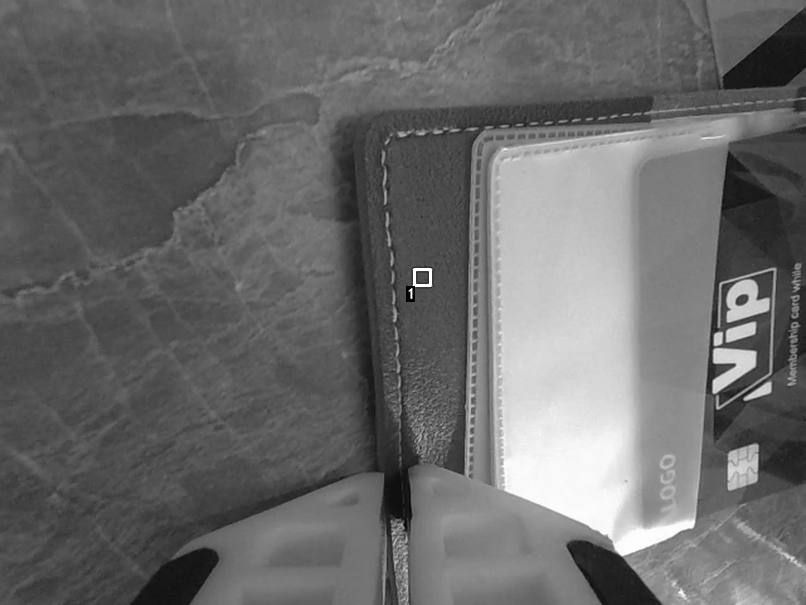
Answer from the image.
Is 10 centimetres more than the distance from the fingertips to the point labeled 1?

Yes.

